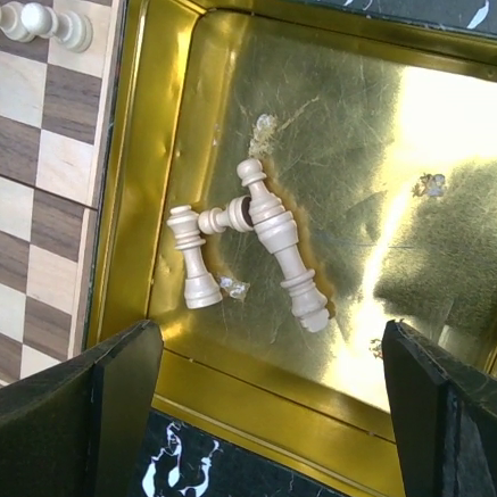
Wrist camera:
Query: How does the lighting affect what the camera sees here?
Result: Bright light reflects off the shiny metal, leaving a washed-out glare on the right side.
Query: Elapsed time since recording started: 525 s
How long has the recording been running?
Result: 525 seconds
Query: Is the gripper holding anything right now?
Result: No, its black fingers are open with nothing between them.
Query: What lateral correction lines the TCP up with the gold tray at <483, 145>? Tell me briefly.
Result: Measured left/right from the fingertips, the gold tray at <483, 145> sits 3.3 inches to the right.
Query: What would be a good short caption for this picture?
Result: Pale chess pieces in a shiny gold tray
